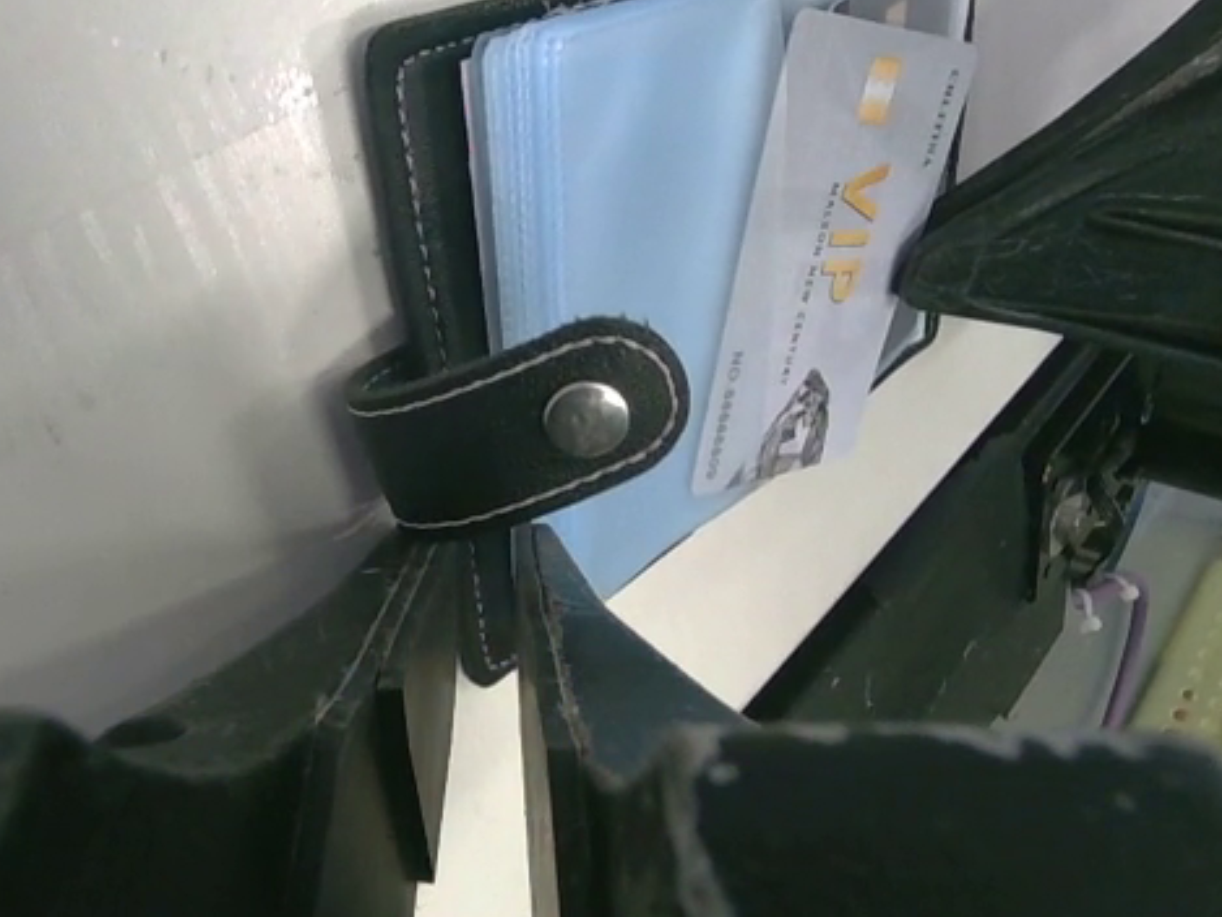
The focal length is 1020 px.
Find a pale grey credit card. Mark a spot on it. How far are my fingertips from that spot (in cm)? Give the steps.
Where the fingertips would meet: pixel (480, 532), depth ≈ 15.0 cm
Pale grey credit card: pixel (868, 105), depth ≈ 18.1 cm
Forward = object depth - fingertip depth = 18.1 - 15.0 = 3.1 cm
Right of the fingertips ≈ 6.8 cm
Down from the fingertips ≈ -7.3 cm
Distance = √(forward² + right² + down²) = √(3.1² + 6.8² + (-7.3)²) = 10.4 cm
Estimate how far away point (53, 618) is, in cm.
11.4
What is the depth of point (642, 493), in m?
0.17
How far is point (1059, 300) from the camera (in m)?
0.20
